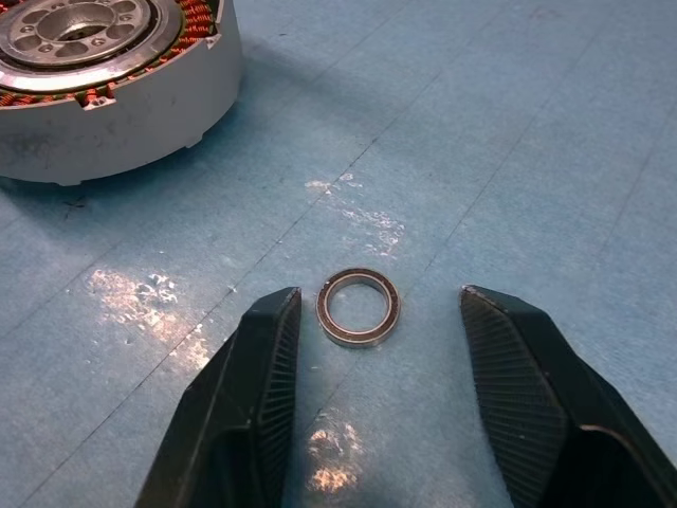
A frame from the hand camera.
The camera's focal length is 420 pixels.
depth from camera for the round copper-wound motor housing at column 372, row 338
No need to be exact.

The camera is 0.10 m from the round copper-wound motor housing at column 372, row 338.

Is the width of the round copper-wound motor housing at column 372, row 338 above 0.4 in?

yes

